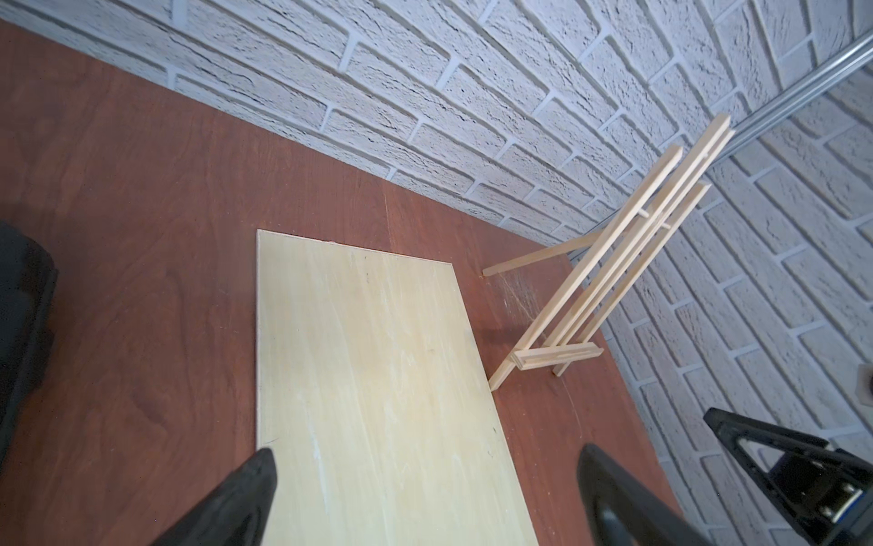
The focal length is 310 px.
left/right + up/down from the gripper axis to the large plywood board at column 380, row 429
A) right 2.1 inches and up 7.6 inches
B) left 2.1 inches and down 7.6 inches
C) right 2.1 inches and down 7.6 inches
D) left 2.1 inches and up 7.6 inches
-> B)
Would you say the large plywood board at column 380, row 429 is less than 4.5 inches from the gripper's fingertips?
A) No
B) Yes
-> A)
